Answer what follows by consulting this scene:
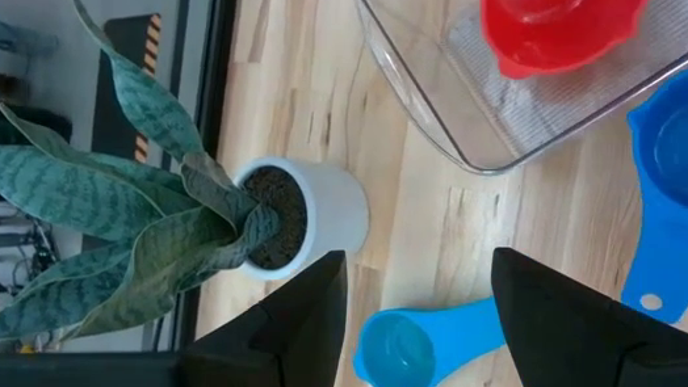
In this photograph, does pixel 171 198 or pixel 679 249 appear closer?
pixel 679 249

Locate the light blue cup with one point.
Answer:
[407,346]

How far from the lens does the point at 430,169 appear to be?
0.332 metres

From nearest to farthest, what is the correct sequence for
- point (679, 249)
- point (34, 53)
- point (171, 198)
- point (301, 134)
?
point (679, 249) → point (171, 198) → point (301, 134) → point (34, 53)

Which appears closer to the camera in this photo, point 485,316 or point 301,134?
point 485,316

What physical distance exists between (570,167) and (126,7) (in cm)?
247.3

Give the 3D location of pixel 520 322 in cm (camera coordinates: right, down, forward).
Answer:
(3.7, 2.7, 8.6)

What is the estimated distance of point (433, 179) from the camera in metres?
0.330

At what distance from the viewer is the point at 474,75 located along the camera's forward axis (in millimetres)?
313

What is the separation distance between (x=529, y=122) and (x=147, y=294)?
0.839 feet

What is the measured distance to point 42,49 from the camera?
2729mm

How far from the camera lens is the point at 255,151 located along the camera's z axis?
1.453ft

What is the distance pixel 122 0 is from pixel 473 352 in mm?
2540

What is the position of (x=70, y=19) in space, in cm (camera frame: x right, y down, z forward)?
(-156.2, -100.2, 255.1)

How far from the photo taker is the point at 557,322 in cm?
7.1

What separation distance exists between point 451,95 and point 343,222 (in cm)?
12.9

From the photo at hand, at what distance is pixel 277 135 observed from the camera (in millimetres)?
426

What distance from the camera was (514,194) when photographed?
0.294m
